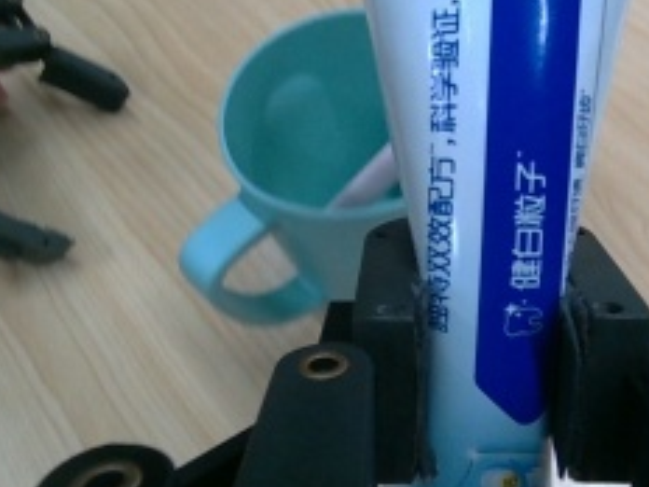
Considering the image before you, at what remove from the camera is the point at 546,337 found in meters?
0.077

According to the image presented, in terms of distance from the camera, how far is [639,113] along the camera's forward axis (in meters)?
0.291

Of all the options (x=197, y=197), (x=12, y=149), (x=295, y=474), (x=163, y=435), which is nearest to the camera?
(x=295, y=474)

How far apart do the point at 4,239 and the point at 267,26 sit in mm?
181

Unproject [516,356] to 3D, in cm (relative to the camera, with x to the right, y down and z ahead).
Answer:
(2.5, 1.5, 7.7)

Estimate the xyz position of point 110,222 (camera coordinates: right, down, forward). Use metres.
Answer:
(-0.101, -0.010, 0.314)

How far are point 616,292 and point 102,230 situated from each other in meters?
0.278

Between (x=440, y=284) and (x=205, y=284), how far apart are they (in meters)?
0.122

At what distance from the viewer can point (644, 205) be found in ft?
0.873

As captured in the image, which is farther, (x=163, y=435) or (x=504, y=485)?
(x=163, y=435)

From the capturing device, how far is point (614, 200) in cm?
27.0

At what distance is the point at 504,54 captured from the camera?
0.066m

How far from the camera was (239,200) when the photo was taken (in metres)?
0.193

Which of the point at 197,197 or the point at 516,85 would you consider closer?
the point at 516,85

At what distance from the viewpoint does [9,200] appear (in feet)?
1.087

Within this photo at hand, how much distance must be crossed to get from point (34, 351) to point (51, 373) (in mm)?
15

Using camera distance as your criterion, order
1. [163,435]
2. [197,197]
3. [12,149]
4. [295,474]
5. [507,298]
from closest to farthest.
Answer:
[295,474] → [507,298] → [163,435] → [197,197] → [12,149]

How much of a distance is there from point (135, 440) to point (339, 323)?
0.199 m

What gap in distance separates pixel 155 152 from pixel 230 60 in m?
0.070

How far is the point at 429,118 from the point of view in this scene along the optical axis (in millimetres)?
72

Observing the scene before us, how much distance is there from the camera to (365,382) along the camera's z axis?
6.8 centimetres

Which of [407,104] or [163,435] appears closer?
[407,104]

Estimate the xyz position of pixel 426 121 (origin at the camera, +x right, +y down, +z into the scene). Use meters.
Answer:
(0.012, -0.015, 0.072)
